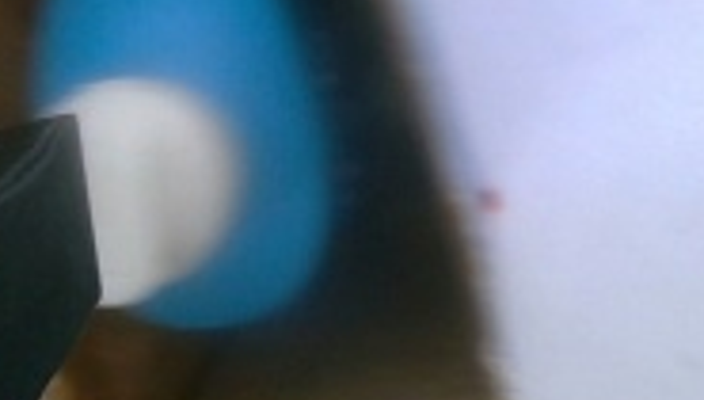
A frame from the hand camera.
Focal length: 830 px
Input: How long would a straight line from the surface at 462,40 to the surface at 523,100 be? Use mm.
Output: Close to 33 mm.
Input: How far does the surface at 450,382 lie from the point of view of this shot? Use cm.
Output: Somewhere near 17.3 cm.
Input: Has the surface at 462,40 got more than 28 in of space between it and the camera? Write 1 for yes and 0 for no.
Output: 0
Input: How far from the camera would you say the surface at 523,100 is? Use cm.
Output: That's 31.3 cm.
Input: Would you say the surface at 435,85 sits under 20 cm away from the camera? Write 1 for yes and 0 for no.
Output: 0
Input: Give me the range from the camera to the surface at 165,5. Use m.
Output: It's roughly 0.154 m from the lens.
